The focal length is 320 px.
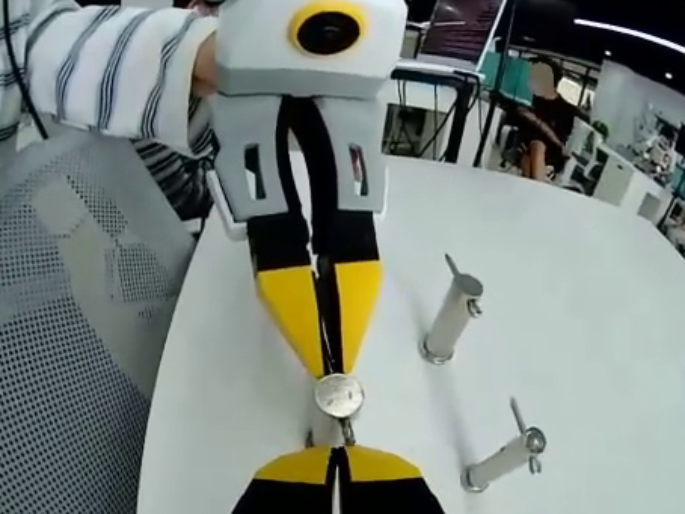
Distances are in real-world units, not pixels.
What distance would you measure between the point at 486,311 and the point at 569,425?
0.121 meters

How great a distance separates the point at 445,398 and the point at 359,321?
10.3cm

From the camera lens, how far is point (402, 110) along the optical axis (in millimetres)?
2084

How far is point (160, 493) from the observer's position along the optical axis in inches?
4.40

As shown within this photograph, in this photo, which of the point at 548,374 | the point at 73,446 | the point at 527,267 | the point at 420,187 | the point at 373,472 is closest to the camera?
the point at 373,472

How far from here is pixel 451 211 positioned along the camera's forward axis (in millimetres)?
388

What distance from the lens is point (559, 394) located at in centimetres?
18.7

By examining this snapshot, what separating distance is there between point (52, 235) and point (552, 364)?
0.388m

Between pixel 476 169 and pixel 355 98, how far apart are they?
1.591 ft

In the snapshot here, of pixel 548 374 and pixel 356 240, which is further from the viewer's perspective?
pixel 548 374

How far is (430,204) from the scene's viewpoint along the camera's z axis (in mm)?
396

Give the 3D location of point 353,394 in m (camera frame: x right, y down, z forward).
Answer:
(0.005, 0.052, 0.114)

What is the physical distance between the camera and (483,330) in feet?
0.760

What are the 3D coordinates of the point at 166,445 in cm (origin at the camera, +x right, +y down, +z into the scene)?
(-9.8, 10.3, 13.5)

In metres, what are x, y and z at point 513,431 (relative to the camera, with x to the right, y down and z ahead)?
(0.115, 0.108, 0.163)

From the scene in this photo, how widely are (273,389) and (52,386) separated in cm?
14.4

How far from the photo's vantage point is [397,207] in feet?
1.233

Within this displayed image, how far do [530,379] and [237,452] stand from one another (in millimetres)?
208

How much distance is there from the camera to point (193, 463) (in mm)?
131

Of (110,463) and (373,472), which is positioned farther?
(110,463)

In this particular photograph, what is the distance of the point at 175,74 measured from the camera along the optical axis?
0.517 ft

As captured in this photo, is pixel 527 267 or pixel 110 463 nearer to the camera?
pixel 110 463

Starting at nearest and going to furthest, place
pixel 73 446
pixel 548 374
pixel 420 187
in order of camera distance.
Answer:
pixel 73 446 → pixel 548 374 → pixel 420 187
